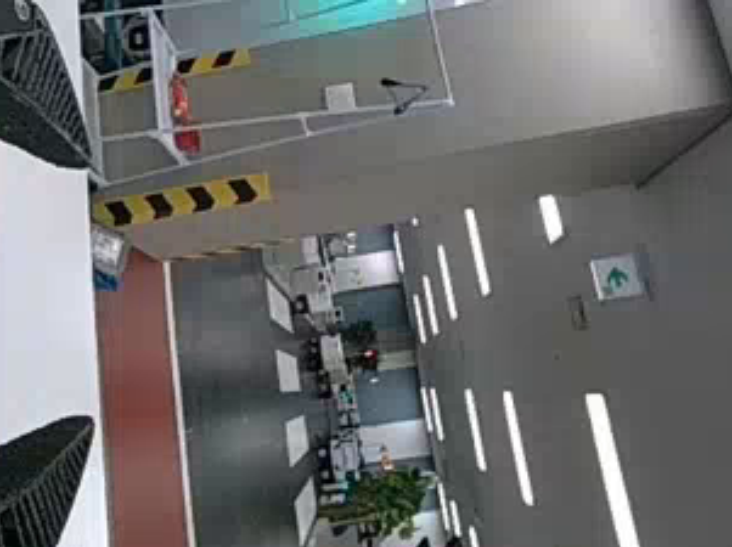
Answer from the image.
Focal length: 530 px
Ignore everything else; how wide is the sign at (616, 271) (feet)? Leave out the unit. 0.8
